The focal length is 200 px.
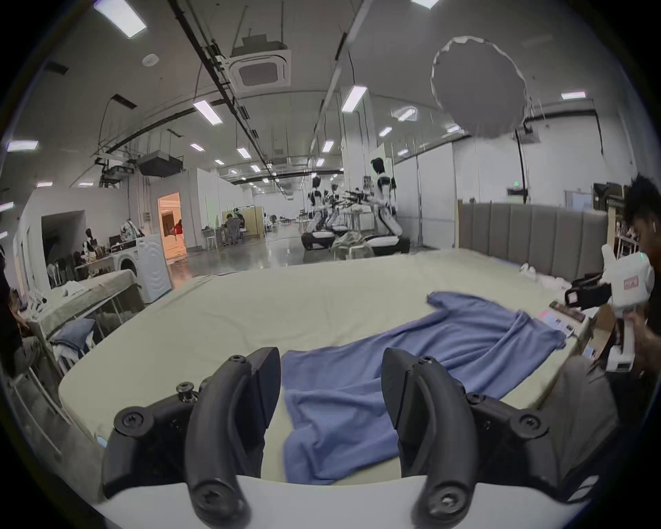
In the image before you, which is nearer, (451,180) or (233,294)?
(233,294)

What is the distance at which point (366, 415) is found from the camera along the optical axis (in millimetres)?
239

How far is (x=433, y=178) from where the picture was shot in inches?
112.49

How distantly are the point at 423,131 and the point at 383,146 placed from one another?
6746 millimetres

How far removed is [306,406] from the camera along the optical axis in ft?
0.85

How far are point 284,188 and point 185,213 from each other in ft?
14.12

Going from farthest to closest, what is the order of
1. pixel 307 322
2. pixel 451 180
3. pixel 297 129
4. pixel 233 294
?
1. pixel 297 129
2. pixel 451 180
3. pixel 233 294
4. pixel 307 322

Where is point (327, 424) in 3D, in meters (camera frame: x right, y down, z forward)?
(-0.005, 0.236, 0.229)

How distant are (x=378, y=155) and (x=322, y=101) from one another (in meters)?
4.06

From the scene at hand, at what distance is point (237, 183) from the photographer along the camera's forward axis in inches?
292.47

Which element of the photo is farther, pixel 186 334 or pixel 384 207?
pixel 384 207

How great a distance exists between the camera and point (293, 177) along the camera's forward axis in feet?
26.35

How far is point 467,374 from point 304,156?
9.62 m

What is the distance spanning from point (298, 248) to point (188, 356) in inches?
176.06

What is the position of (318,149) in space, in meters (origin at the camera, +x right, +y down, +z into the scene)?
(-0.542, -5.156, 7.701)

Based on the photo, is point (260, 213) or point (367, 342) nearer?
point (367, 342)

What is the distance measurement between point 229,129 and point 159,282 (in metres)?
7.35

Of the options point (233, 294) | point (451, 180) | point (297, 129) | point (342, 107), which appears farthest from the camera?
point (297, 129)

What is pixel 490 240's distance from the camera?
97.7 centimetres

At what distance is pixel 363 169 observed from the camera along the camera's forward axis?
589.7 centimetres

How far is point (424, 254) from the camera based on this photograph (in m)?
1.24

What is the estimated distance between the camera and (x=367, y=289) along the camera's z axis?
2.474 ft

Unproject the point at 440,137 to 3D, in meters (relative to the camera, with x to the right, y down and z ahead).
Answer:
(5.334, -6.264, 7.239)
